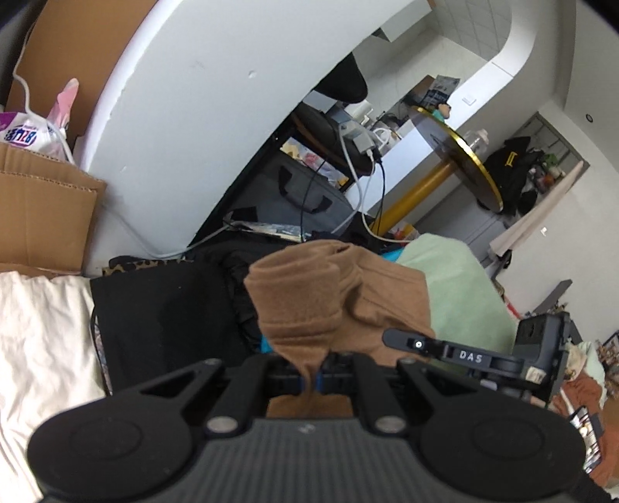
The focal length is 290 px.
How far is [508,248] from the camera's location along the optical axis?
1651 millimetres

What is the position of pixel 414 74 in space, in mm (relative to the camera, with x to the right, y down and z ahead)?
(1074, -1935, 2243)

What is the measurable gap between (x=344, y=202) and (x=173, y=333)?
1.893 feet

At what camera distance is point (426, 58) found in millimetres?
2142

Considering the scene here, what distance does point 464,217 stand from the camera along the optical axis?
2.197 meters

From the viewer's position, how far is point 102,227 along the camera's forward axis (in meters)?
0.339

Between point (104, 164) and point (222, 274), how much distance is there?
0.272 metres

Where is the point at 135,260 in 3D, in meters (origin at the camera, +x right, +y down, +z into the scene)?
(-0.279, -0.011, 0.404)

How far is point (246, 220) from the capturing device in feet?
2.213

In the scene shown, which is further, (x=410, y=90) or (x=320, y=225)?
(x=410, y=90)

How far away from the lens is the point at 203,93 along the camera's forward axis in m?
0.277

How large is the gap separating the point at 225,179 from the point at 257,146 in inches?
2.79

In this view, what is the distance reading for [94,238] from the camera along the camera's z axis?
0.344 metres

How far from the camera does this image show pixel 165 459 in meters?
0.043

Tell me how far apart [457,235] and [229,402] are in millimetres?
2549

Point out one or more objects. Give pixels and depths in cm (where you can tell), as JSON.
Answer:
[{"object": "cardboard box", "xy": [43, 217]}, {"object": "gold-edged round table", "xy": [464, 162]}, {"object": "cream cloth", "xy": [43, 340]}, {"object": "brown fleece garment", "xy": [306, 298]}, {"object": "white wall panel", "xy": [201, 115], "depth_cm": 30.0}]

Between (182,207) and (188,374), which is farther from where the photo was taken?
(182,207)

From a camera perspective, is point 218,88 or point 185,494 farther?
point 218,88
